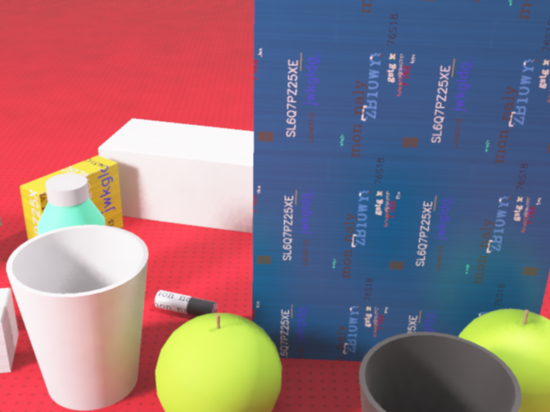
How far back from the lens is the box at pixel column 184, row 173? In cm, please.
71.4cm
Say the depth of the cup at pixel column 83, row 324. In cm, please.
46.3cm
how far is the spot at column 60, row 200 from the cup at pixel column 83, row 324 in real life
In cm, please.
12.3cm
depth of the spot at column 224, row 190
In cm, please.
71.2cm
What's the camera's distance to the spot at column 412, row 270? In cm, please.
51.7cm
distance the spot at column 396, row 143 and the box at pixel column 184, row 173
In cm, please.
29.1cm
